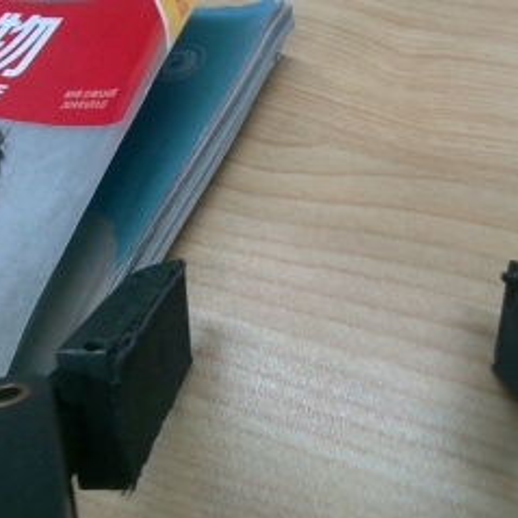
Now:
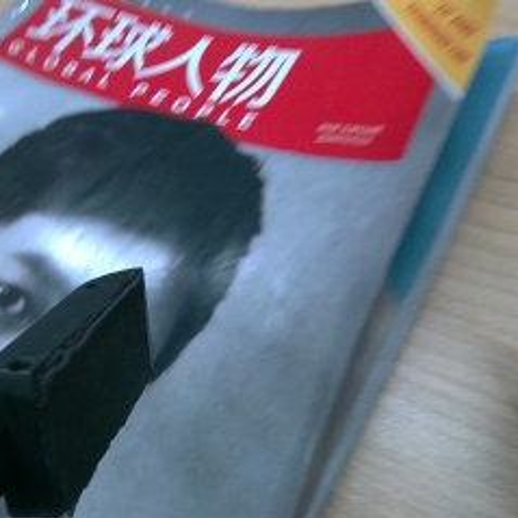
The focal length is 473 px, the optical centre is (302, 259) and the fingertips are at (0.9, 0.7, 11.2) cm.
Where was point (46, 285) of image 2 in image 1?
out of view
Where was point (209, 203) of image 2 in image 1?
out of view
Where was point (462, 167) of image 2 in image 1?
[209, 130]
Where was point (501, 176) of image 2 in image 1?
[266, 140]
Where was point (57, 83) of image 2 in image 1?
out of view
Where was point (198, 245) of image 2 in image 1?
out of view
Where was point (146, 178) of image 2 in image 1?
out of view
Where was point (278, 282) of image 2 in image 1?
out of view
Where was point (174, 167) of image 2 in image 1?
out of view
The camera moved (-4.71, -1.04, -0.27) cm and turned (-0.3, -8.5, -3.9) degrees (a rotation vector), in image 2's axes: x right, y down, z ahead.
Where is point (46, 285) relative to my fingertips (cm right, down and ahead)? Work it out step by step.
In image 1: out of view, so can't triangulate
Depth by eye: about 13.1 cm
Right of the camera = (x - centre x) * depth / focal length = (46 - 302) * 13.1 / 473 = -7.1 cm
Down from the camera = (y - centre y) * depth / focal length = (285 - 259) * 13.1 / 473 = 0.7 cm
From the fingertips = (right, down, depth) - fingertips = (-7.1, 0.7, 13.1) - (0.9, 0.7, 11.2) = (-8.0, 0.0, 1.9) cm
Would closing now pinch that exact spot? no
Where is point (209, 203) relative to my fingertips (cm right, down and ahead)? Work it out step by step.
In image 1: out of view, so can't triangulate
Depth by eye: about 13.7 cm
Right of the camera = (x - centre x) * depth / focal length = (209 - 302) * 13.7 / 473 = -2.7 cm
Down from the camera = (y - centre y) * depth / focal length = (203 - 259) * 13.7 / 473 = -1.6 cm
From the fingertips = (right, down, depth) - fingertips = (-2.7, -1.6, 13.7) - (0.9, 0.7, 11.2) = (-3.6, -2.3, 2.5) cm
Would closing now pinch that exact spot? no
